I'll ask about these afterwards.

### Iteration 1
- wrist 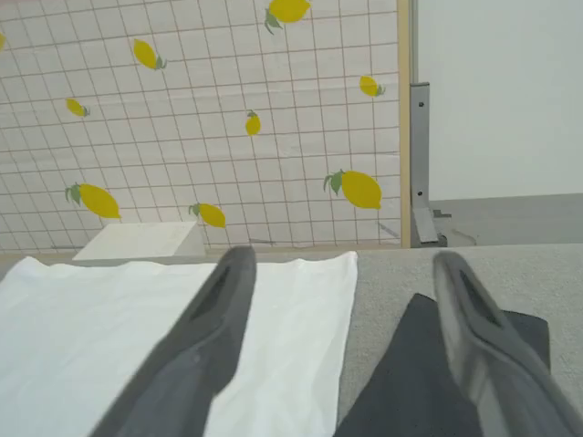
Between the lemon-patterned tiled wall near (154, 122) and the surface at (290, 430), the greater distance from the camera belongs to the lemon-patterned tiled wall near (154, 122).
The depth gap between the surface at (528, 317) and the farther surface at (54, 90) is 62.6 centimeters.
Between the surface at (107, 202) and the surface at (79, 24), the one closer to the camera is the surface at (79, 24).

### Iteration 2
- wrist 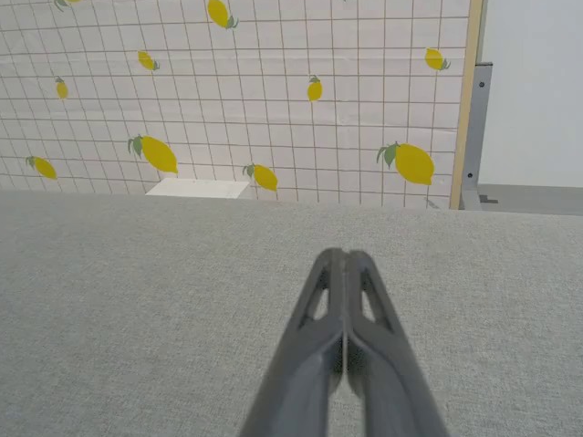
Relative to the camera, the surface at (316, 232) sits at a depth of 39.9 centimeters.
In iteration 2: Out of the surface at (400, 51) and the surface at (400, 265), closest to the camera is the surface at (400, 265).
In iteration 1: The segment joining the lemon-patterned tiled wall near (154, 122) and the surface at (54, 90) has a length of 21.0 centimeters.
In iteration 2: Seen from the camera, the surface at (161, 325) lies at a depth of 30.8 centimeters.
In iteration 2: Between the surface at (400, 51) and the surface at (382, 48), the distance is 3.3 centimeters.
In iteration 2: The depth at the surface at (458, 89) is 81.9 centimeters.
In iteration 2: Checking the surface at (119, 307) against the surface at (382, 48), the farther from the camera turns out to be the surface at (382, 48).
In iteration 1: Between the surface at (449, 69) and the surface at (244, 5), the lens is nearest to the surface at (244, 5).
